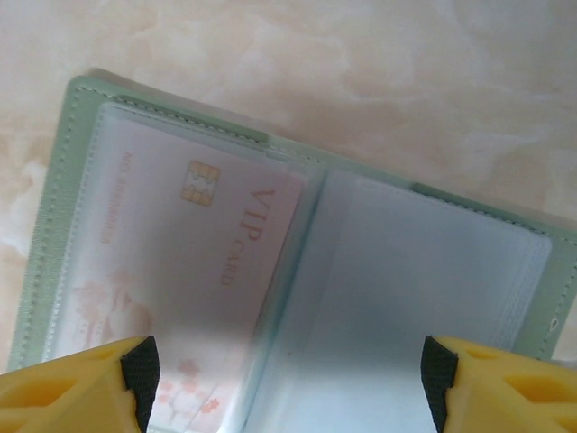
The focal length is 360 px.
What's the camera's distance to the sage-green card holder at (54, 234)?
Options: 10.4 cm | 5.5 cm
10.4 cm
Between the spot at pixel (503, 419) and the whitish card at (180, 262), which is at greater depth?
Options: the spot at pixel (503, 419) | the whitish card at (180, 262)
the whitish card at (180, 262)
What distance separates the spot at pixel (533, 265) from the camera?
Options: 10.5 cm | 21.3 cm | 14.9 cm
10.5 cm
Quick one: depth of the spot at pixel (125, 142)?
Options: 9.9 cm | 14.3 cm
9.9 cm
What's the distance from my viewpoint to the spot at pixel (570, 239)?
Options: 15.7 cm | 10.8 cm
10.8 cm
